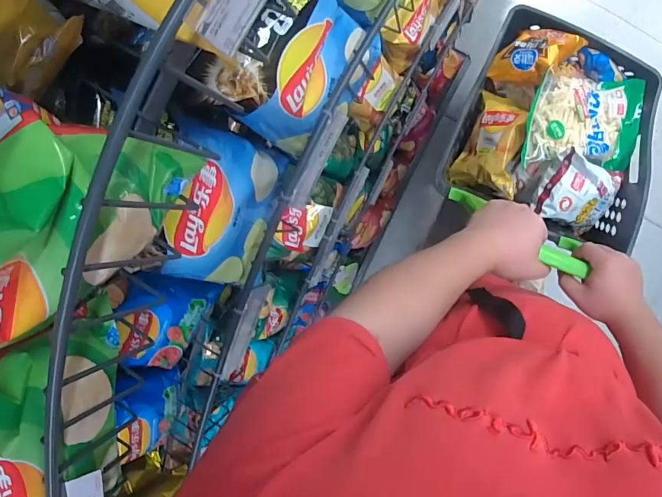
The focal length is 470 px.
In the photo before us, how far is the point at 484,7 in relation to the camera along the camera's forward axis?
126.3 cm

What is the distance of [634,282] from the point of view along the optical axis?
494 millimetres

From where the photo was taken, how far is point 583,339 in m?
0.407

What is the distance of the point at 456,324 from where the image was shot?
0.463 m

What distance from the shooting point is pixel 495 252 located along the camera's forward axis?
1.649 ft

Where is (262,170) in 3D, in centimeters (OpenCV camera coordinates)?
(-6.7, -7.1, 43.7)

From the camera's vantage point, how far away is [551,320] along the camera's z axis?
0.423 metres

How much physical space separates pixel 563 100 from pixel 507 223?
0.429 m

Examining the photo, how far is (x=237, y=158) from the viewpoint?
409 mm

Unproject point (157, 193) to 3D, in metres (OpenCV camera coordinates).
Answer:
(-0.095, -0.027, 0.238)

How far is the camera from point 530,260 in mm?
523

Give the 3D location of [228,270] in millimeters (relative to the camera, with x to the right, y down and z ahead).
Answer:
(-100, 21, 445)

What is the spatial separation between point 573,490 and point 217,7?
0.300 meters

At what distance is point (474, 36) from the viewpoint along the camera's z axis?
4.141ft
